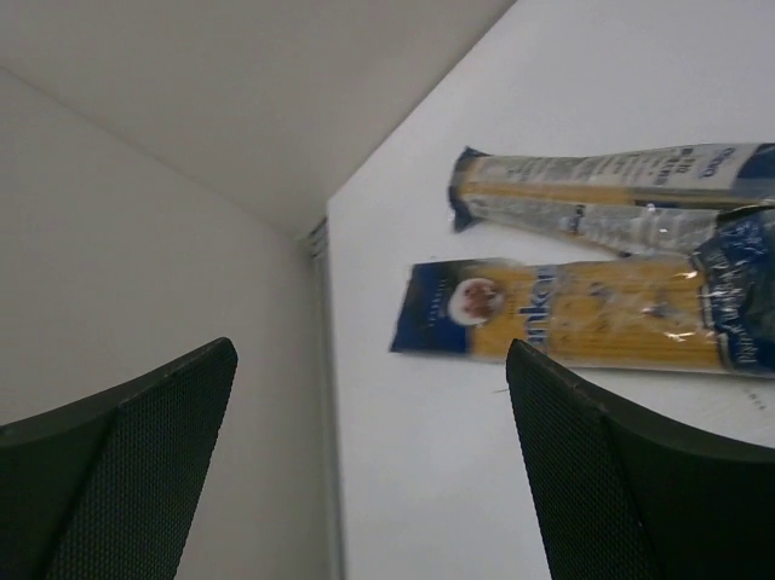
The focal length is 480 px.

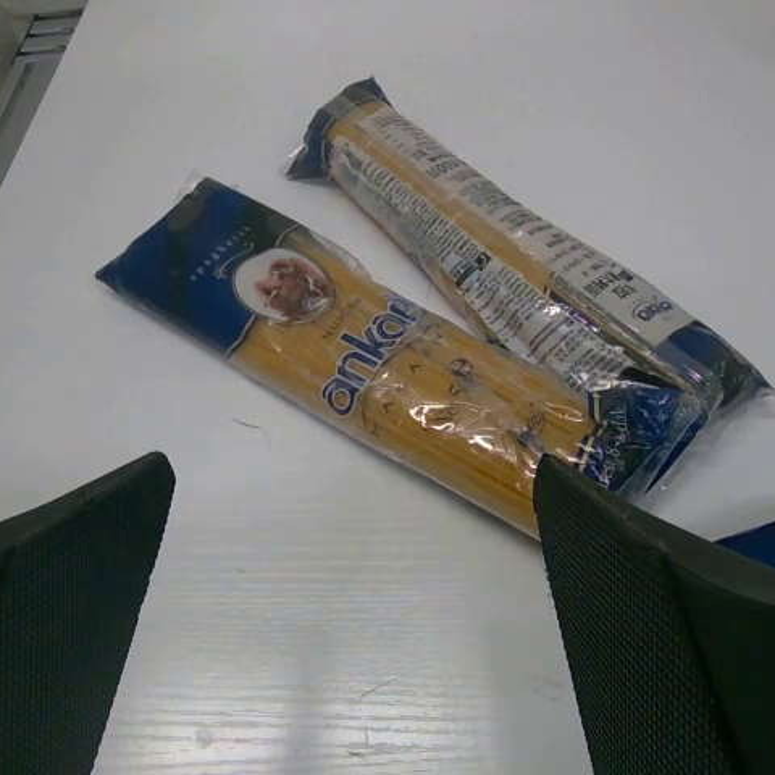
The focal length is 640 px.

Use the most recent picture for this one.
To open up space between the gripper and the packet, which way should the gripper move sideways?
right
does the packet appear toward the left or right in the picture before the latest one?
right
